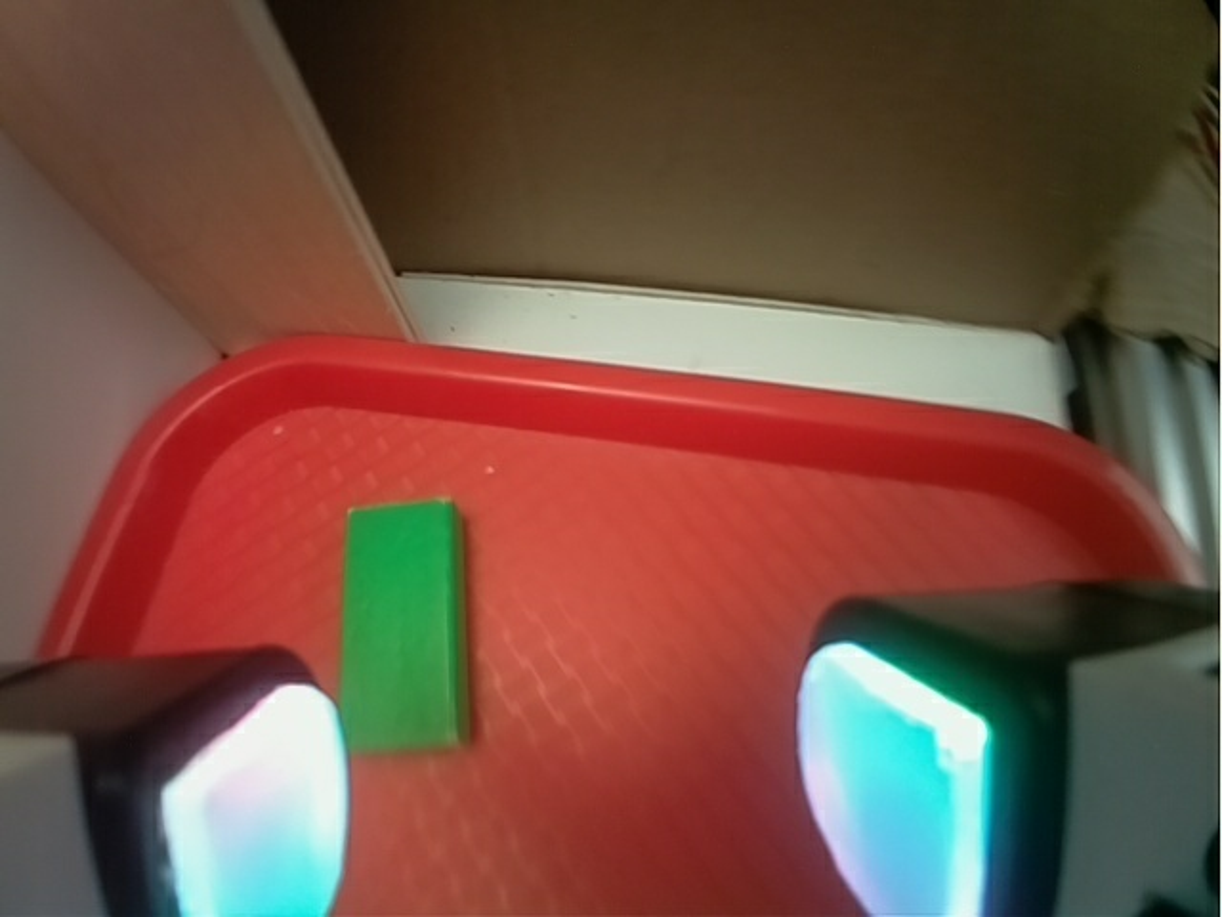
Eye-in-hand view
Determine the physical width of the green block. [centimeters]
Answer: 3 centimeters
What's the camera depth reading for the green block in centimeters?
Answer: 16 centimeters
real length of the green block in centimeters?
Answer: 6 centimeters
